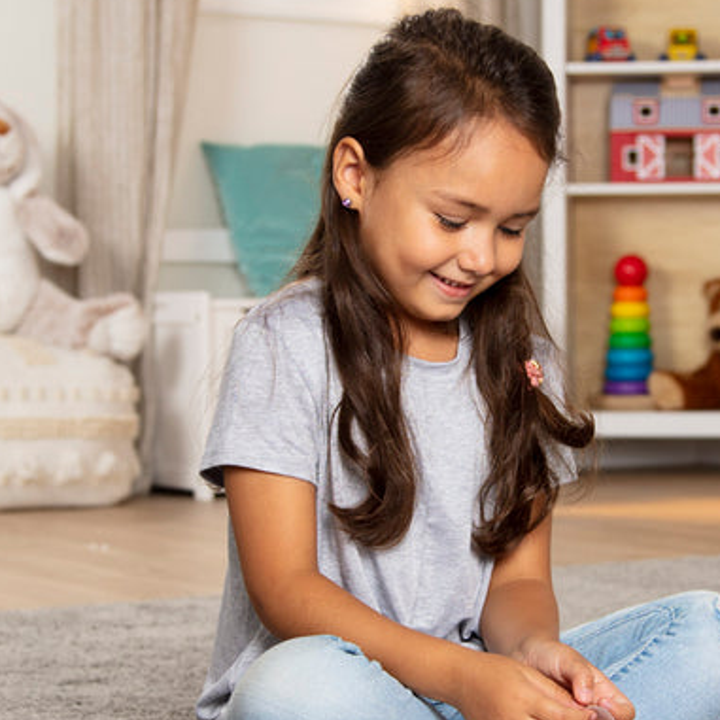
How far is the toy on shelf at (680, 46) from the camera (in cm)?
451.6
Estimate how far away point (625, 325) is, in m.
4.527
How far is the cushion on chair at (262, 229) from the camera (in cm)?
422.7
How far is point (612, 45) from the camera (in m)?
4.500
